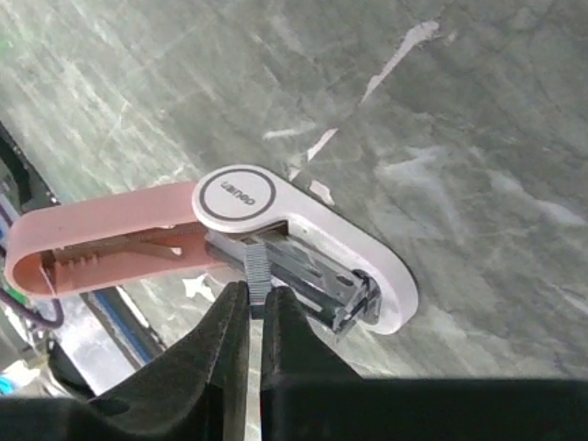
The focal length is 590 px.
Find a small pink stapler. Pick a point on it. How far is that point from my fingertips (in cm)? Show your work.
Where the fingertips would meet: at (261, 296), depth ~ 14.9 cm
Small pink stapler: at (238, 221), depth ~ 15.9 cm
Ahead = object depth - fingertip depth = 15.9 - 14.9 = 1.0 cm
Right of the fingertips ~ -0.6 cm
Down from the fingertips ~ -1.9 cm
Straight-line distance = sqrt(ahead**2 + right**2 + down**2) = sqrt(1.0**2 + (-0.6)**2 + (-1.9)**2) = 2.2 cm
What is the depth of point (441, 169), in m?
0.122
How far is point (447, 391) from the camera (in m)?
0.033
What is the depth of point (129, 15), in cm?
18.4
